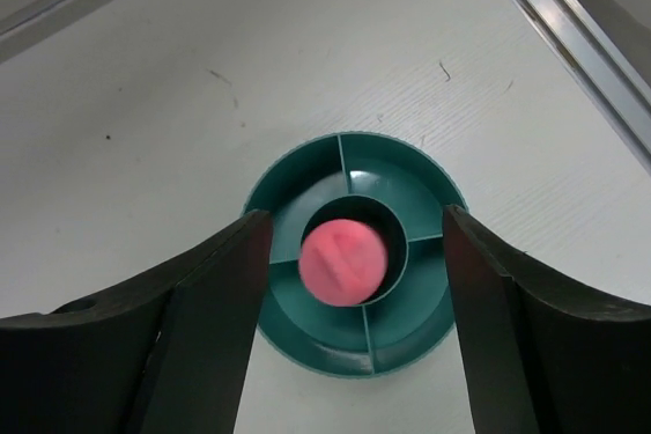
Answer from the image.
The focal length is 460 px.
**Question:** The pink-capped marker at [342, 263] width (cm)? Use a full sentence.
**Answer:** The width of the pink-capped marker at [342, 263] is 4.4 cm.

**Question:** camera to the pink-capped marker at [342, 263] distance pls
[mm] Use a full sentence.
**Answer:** From where the picture was taken, the pink-capped marker at [342, 263] is about 218 mm away.

